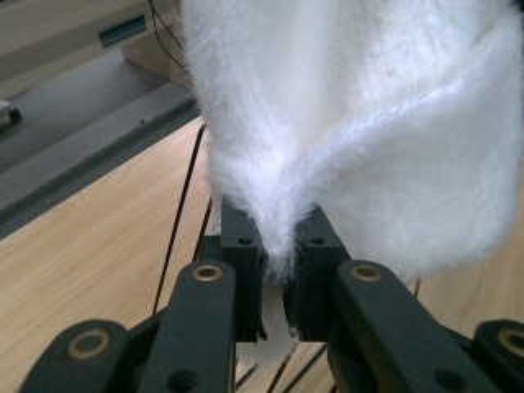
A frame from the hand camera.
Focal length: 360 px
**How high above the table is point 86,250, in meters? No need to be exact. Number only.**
0.00

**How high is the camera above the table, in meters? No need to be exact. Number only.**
0.32

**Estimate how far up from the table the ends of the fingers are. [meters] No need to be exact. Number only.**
0.23

